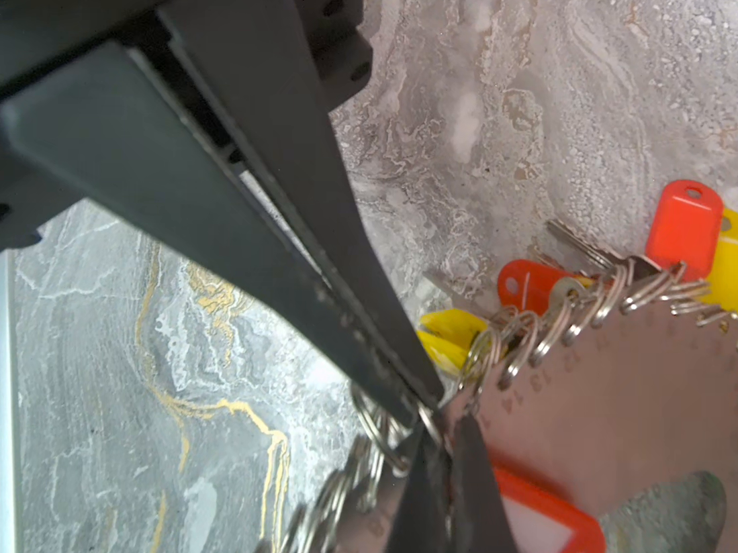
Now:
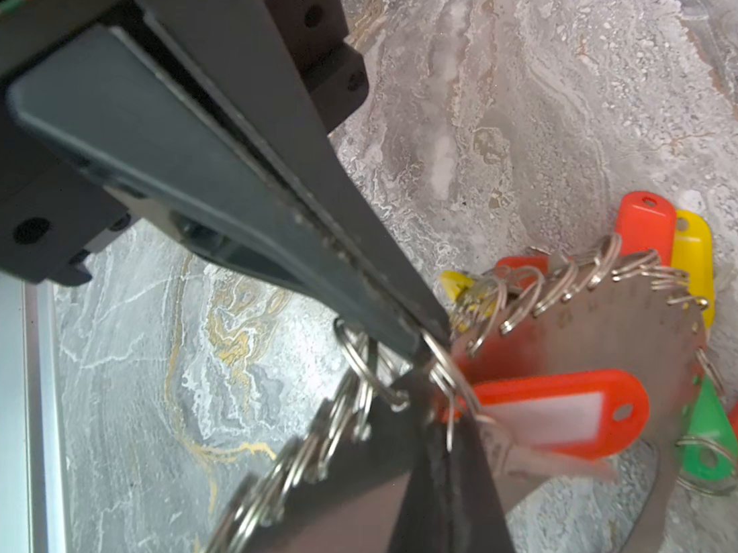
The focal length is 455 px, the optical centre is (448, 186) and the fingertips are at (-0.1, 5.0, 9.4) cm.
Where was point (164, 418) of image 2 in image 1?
[133, 363]
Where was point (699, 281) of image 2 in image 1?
[736, 288]
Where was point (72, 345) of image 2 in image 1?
[30, 271]
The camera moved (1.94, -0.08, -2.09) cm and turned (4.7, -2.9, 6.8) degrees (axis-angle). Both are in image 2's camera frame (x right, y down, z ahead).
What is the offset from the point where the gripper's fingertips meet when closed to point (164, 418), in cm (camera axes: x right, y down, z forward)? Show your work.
Match in image 1: (133, 363)
Lens distortion: small, but non-square pixels can throw off triangulation
Depth by eye ≈ 21.5 cm
Right of the camera ≈ -13.5 cm
Down from the camera ≈ 10.3 cm
From the fingertips = (right, down, depth) - fingertips = (-13.5, 10.3, 21.5) - (-0.1, 5.0, 9.4) = (-13.4, 5.3, 12.1) cm
Is that point where the fingertips would close? no
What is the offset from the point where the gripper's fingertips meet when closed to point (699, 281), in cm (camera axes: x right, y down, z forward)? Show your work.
Match in image 1: (736, 288)
Lens distortion: small
With the camera's turn undone = (736, 288) rotated by (-4.7, 2.9, -6.8) degrees = (788, 294)
Shift in x = 788 - 699 = 89 px
Pixels from centre = 788 - 448 = 340 px
Depth = (focal length · move right - pixels from centre · move ahead) / shift = (455 · 1.94 - 340 · (-2.09)) / 89 = (882.7 - (-710.6)) / 89 = 1593.3 / 89 = 17.9 cm
Right of the camera ≈ 9.9 cm
Down from the camera ≈ 3.5 cm
From the fingertips = (right, down, depth) - fingertips = (9.9, 3.5, 17.9) - (-0.1, 5.0, 9.4) = (10.0, -1.5, 8.5) cm
Is that point where the fingertips would close? no
